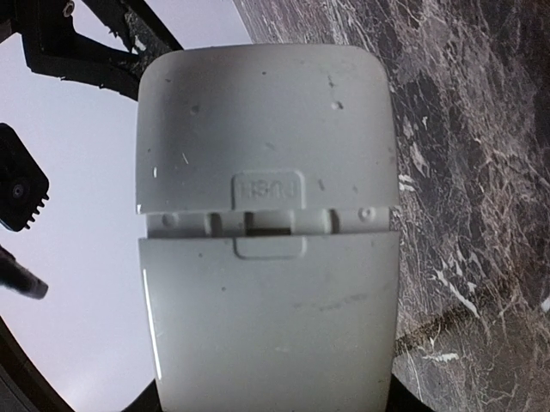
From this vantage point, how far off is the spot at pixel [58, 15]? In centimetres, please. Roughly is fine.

7

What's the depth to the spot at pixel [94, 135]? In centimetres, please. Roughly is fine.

50

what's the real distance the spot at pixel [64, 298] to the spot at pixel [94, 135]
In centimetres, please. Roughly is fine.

40

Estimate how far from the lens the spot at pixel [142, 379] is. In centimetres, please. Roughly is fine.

63

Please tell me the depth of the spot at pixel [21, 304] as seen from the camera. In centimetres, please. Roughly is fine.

57

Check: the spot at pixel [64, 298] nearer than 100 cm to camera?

Yes

